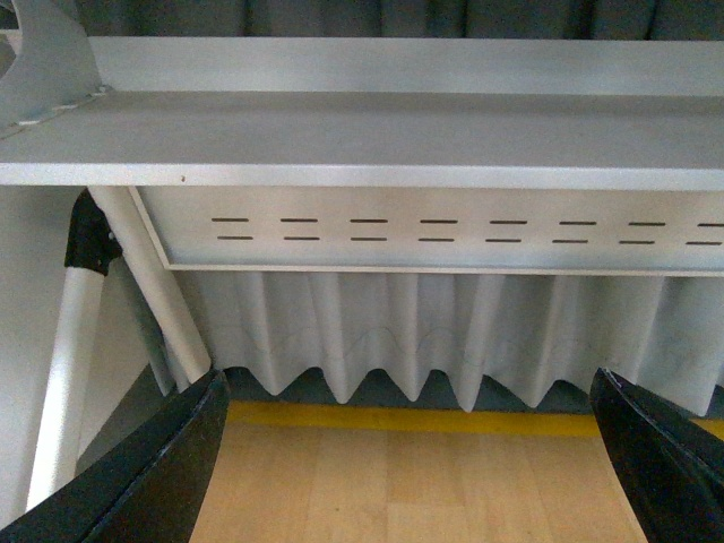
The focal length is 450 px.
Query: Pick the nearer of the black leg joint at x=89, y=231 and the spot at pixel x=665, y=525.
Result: the spot at pixel x=665, y=525
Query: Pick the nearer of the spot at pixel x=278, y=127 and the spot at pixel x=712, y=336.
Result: the spot at pixel x=278, y=127
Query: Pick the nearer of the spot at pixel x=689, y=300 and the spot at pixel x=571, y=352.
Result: the spot at pixel x=689, y=300
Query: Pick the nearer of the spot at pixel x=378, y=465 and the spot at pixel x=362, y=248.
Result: the spot at pixel x=362, y=248
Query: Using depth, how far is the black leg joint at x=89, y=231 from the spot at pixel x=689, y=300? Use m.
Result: 0.790 metres
